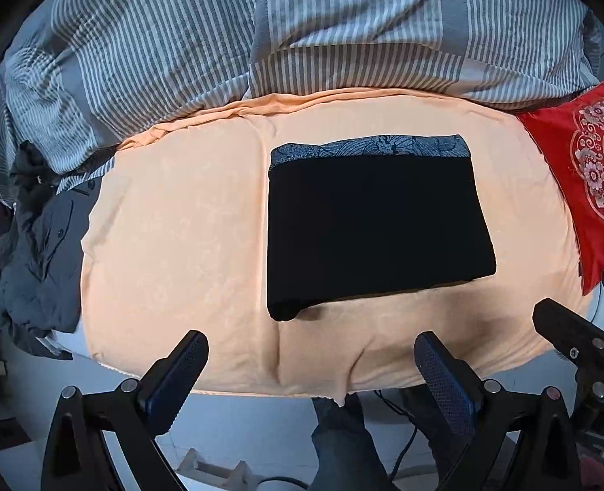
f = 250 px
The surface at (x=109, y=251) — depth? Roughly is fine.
38 cm

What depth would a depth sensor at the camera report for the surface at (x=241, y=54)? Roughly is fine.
32 cm

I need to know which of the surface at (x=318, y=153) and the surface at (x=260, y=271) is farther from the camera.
the surface at (x=260, y=271)

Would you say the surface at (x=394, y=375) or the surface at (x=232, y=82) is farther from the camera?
the surface at (x=232, y=82)

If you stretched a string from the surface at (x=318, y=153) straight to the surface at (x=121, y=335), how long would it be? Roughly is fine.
44 cm

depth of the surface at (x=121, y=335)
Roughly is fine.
34 cm

